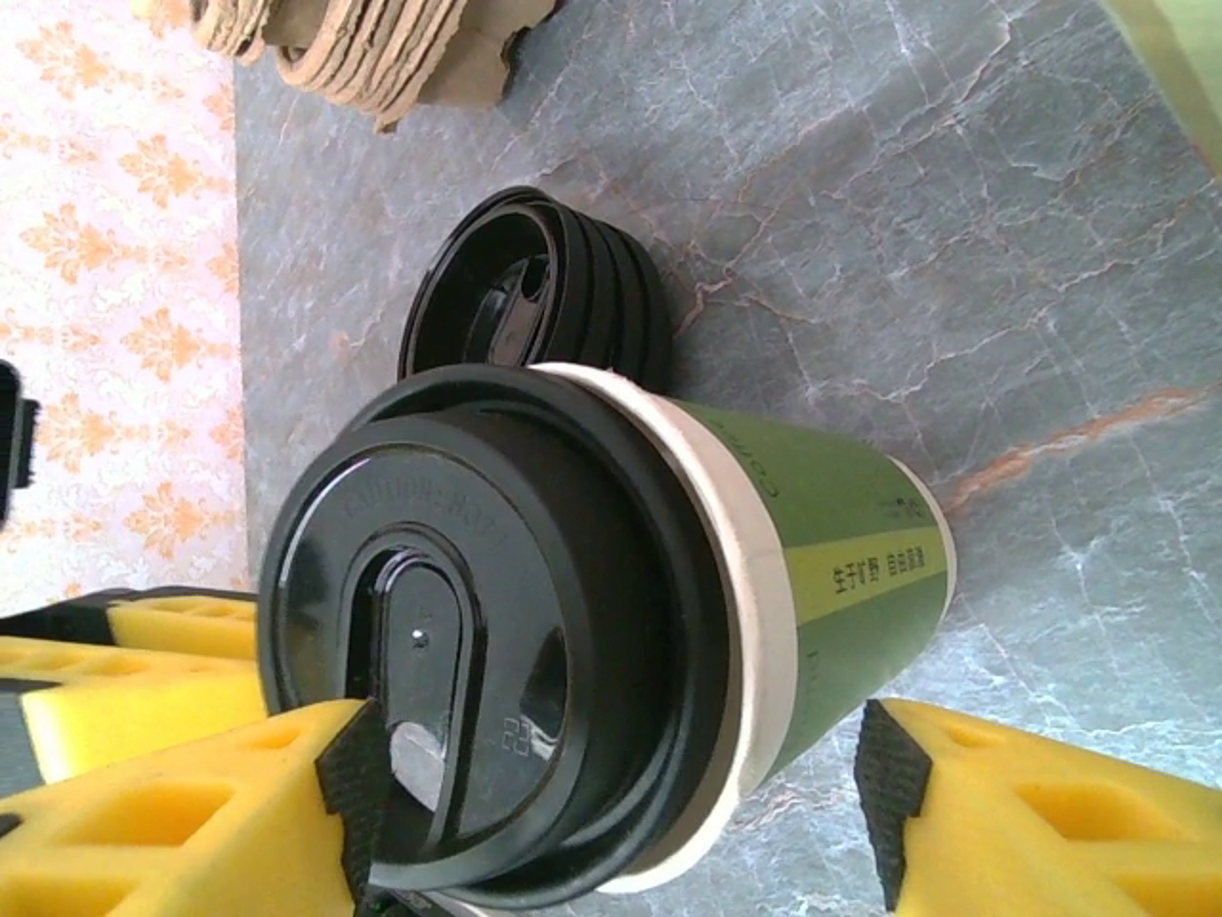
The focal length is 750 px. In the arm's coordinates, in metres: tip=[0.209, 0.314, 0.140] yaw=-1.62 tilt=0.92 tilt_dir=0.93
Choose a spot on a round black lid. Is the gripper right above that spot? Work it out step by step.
Round black lid: pixel (489, 564)
Going straight down, the gripper lands at: (621, 733)
Gap right in the image ≈ -0.016 m
Gap up in the image ≈ 0.020 m
Image right, in the arm's axes = (cos(yaw), sin(yaw)) = (cos(-1.62), sin(-1.62)) = (-0.049, -0.999)
Image up, in the arm's axes = (-sin(yaw), cos(yaw)) = (0.999, -0.049)
Move = gap right × image right + gap up × image up = -0.016 × (-0.049, -0.999) + 0.020 × (0.999, -0.049) = (0.021, 0.015) m
Target = tip + move = (0.209, 0.314) + (0.021, 0.015) = (0.230, 0.329) m
Distance to move = √(0.021² + 0.015²) = 0.026 m
Lined up (within 0.02 m)? 0.026 ≥ 0.02, so no
